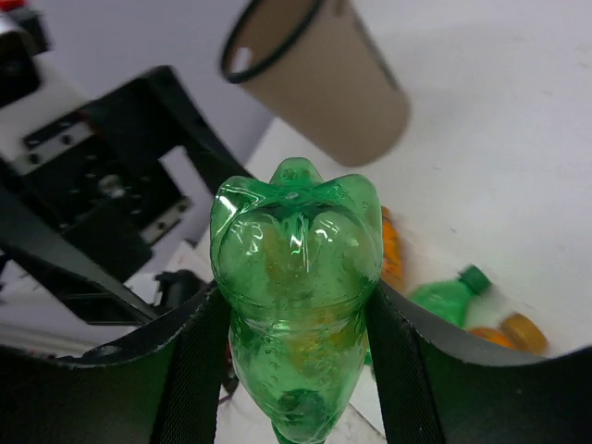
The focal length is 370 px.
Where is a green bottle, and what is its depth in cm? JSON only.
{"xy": [297, 250], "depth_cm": 10.0}
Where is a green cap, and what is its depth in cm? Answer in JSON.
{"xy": [472, 277], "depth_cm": 36.8}
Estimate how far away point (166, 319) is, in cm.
9.4
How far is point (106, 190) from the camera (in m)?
0.230
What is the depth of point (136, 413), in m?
0.061
